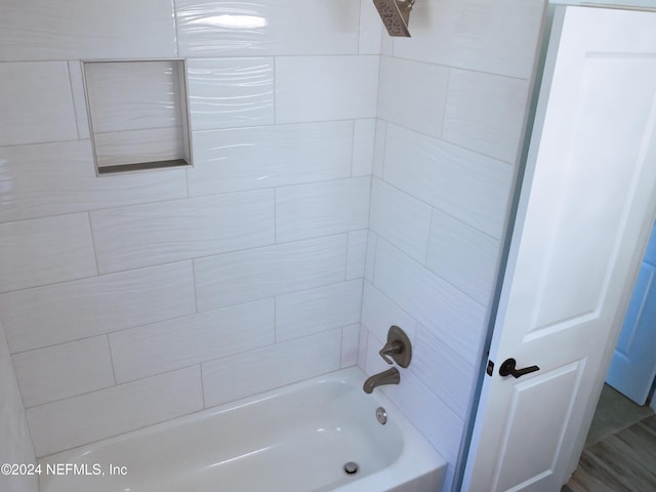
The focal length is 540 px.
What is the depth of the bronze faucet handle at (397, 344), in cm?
214.6
